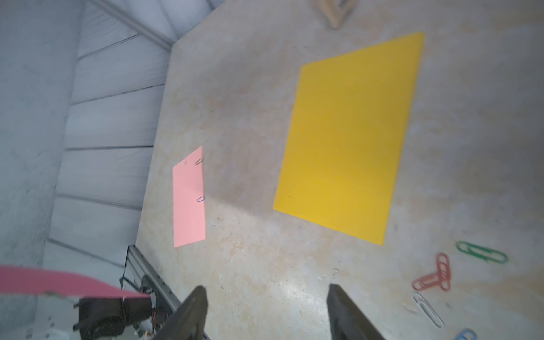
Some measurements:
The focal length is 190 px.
* **in-plane offset from the tool axis to the silver clip at (427, 309):** Right by 13.9 centimetres / down by 8.1 centimetres.
* **TCP-closest the dark clip at (199, 161) or the green clip at (482, 253):** The green clip.
* **the silver clip at (427, 309) forward offset from the fingertips along the gripper's axis:** 4.2 centimetres.
